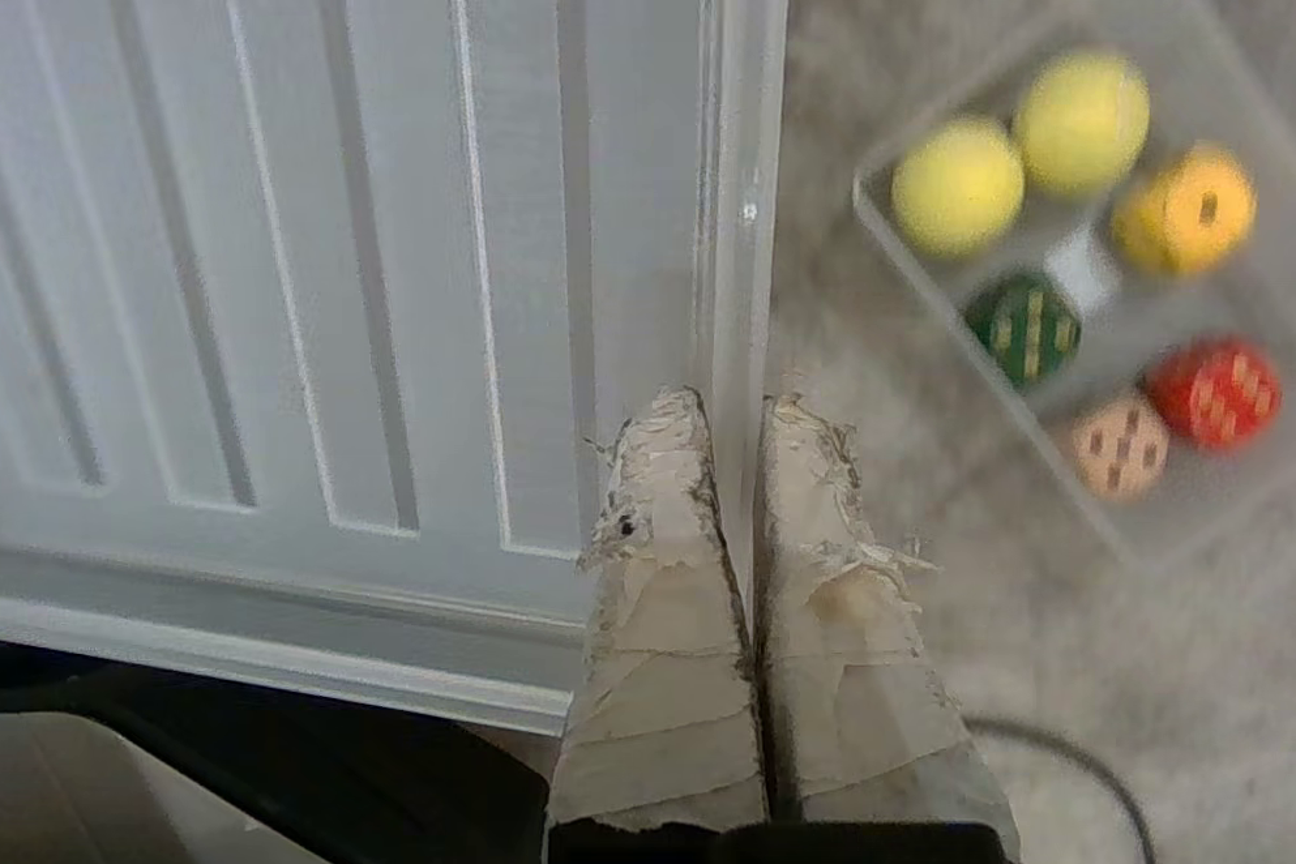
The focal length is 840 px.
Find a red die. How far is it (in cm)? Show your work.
Position in the image: (1213, 386)
Edges: (1185, 348), (1251, 437)
Size in the image = √((1251 − 1185)² + (437 − 348)²) = 111 px
Physical size ≈ 5.9 cm
Distance from the camera = focal length × physical size / size in the image = 840 × 5.9 / 111 = 44.6 cm
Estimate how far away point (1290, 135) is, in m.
0.445
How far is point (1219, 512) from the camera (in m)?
0.481
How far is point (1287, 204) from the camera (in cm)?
45.0
